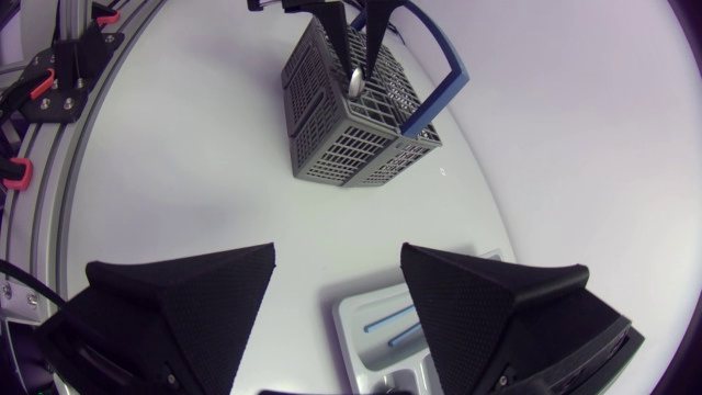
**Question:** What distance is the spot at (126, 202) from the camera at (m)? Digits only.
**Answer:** 0.17

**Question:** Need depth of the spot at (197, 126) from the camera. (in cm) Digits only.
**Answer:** 25

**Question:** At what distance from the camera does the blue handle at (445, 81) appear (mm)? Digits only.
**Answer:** 198

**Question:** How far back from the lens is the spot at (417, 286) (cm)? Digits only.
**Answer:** 9

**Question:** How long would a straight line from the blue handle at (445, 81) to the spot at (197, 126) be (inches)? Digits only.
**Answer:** 11

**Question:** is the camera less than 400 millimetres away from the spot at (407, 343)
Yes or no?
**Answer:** yes

